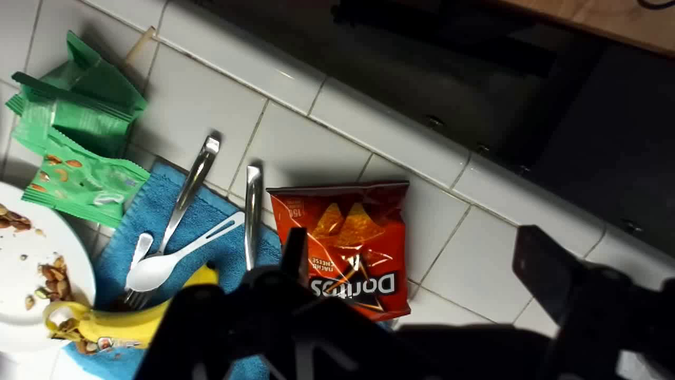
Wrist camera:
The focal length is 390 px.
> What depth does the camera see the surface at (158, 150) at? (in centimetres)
Maybe 38.7 centimetres.
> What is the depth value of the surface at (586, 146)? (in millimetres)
The camera is 991 millimetres from the surface at (586, 146).
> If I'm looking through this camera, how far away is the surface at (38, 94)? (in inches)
Roughly 12.4 inches.
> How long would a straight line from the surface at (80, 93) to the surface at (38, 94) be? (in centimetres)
Straight line: 3.3 centimetres.
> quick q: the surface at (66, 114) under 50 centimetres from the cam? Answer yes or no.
yes
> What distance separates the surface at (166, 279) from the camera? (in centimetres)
Roughly 42.5 centimetres from the viewpoint.
